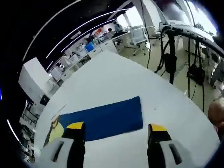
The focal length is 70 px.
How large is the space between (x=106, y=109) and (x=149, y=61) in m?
1.76

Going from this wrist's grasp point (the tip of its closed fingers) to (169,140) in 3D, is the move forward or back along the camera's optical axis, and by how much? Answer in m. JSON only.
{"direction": "back", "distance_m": 0.078}

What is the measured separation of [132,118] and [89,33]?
21.714 feet

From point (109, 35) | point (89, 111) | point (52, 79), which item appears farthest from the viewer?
point (109, 35)

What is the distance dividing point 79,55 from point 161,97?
2403mm

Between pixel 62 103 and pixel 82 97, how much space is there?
275 mm

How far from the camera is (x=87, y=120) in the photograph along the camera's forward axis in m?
0.24

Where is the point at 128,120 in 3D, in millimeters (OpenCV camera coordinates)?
(34, 79, 175)

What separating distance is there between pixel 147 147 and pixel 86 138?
18.5 centimetres

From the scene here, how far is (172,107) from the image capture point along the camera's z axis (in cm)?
13.8

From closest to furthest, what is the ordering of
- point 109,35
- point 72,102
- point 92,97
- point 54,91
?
1. point 92,97
2. point 72,102
3. point 54,91
4. point 109,35

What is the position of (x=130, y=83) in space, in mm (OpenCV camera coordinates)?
(53, -20, 262)

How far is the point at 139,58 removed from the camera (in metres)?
1.82

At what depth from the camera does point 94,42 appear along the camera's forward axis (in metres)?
4.45

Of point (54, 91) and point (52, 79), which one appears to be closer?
point (52, 79)

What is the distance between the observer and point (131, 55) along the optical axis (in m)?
2.17

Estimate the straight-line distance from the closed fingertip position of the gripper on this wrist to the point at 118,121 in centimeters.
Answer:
6.7

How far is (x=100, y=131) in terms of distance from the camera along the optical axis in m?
0.19

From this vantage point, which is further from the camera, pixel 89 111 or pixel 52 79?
pixel 52 79

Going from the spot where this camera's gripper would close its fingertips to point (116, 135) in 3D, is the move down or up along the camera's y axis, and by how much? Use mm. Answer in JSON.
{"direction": "down", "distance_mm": 62}

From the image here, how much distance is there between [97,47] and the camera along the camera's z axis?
185.7 cm

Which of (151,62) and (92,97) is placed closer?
(92,97)

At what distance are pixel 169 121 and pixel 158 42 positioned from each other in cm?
315.1

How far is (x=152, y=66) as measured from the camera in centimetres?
140.4

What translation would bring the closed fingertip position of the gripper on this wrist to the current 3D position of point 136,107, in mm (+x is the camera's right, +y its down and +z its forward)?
(46, -7, 60)

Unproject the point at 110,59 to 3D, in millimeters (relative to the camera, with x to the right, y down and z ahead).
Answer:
(-40, -235, 537)

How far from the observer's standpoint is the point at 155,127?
0.08 m
